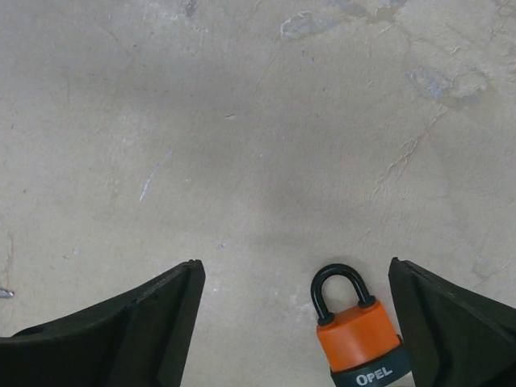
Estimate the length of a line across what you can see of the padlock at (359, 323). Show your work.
Actual size ≈ 4.1 cm
Endpoints: (320, 342), (385, 312)
Size in pixels = sqrt((385 - 320)^2 + (342 - 312)^2) = 72 px
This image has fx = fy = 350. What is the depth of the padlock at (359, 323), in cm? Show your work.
Distance = focal length * actual size / size in pixels = 350 * 4.1 / 72 = 19.9 cm
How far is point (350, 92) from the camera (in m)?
0.20
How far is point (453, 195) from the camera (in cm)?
20.5
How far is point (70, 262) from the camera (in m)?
0.22
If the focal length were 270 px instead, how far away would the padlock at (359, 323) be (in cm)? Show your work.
Distance = focal length * actual size / size in pixels = 270 * 4.1 / 72 = 15.4 cm
